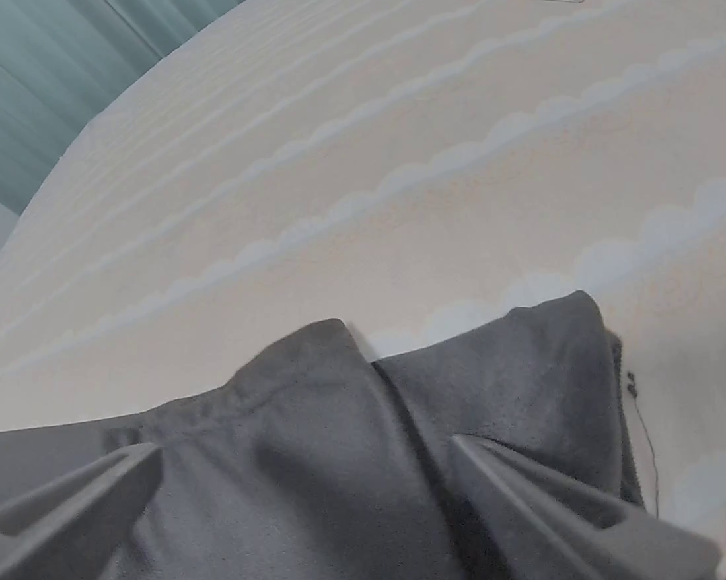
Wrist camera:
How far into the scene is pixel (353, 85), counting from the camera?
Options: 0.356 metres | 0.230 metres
0.230 metres
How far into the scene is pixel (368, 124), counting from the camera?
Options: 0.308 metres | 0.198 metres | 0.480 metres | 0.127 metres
0.198 metres
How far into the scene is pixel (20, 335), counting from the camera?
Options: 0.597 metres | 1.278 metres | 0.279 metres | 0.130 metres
0.279 metres
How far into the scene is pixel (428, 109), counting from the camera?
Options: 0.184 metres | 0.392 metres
0.184 metres
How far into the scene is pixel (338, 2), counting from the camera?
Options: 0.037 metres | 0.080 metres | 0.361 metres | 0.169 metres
0.361 metres
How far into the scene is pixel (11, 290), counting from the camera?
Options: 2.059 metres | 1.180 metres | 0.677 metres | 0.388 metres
0.388 metres
